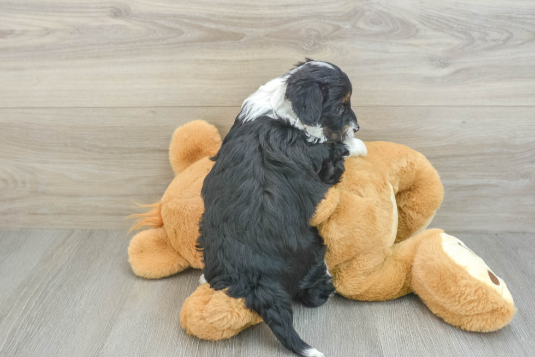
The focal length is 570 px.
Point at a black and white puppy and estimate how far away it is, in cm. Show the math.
Location: (279, 195)
Endpoints: (255, 311), (307, 59)
Apparent size = √((307 − 255)² + (311 − 59)²) = 257 px
Actual size ≈ 30.5 cm
Depth = focal length × actual size ÷ apparent size = 570 × 30.5 ÷ 257 = 67.6 cm
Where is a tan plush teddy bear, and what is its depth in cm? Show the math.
Location: (349, 233)
Endpoints: (139, 216), (505, 285)
Apparent size = √((505 − 139)² + (285 − 216)²) = 372 px
Actual size ≈ 48.3 cm
Depth = focal length × actual size ÷ apparent size = 570 × 48.3 ÷ 372 = 74.0 cm
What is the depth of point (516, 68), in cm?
83.3
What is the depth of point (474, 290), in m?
0.682
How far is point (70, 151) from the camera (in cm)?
92.0
